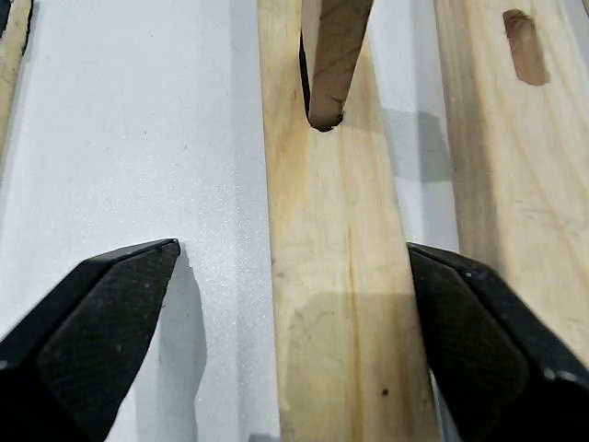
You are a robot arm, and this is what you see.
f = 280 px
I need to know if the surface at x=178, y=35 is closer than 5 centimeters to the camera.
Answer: No
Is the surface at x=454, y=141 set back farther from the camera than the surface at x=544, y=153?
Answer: Yes
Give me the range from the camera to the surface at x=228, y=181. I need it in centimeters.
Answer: 10.6 centimeters
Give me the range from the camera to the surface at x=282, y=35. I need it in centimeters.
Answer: 9.3 centimeters
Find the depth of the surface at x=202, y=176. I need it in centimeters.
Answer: 10.7 centimeters
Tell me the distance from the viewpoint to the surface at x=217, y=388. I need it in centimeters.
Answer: 8.8 centimeters
